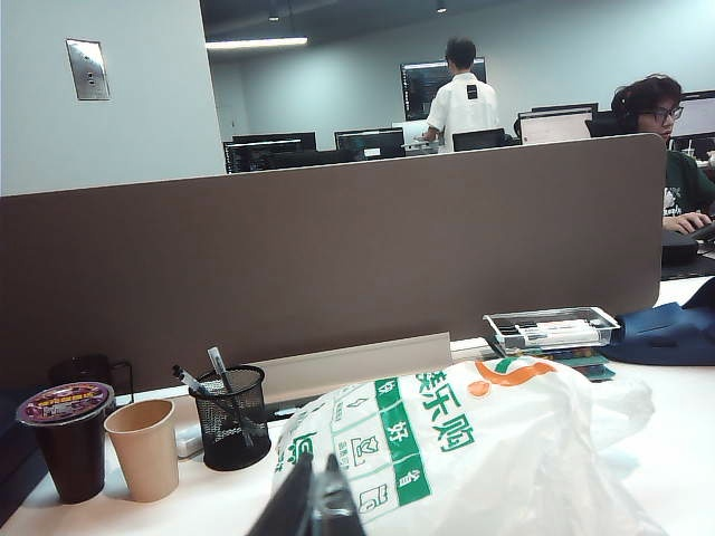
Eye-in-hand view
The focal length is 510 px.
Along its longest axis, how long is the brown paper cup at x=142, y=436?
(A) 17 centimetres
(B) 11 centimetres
B
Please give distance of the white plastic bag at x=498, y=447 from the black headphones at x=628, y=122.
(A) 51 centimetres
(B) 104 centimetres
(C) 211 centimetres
C
